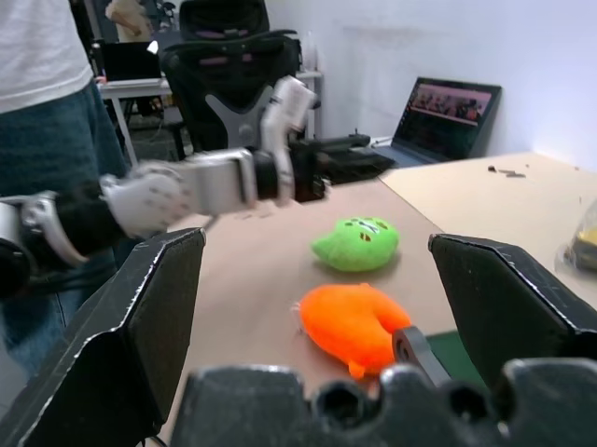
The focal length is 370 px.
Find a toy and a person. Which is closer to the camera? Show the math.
Toy: at (359, 245), depth ≈ 41.3 cm
Person: at (47, 93), depth ≈ 57.6 cm
Compare the depths: 41.3 < 57.6
Closer to the camera: toy
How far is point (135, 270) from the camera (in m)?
0.069
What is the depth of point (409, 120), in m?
1.131
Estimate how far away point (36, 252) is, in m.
0.300
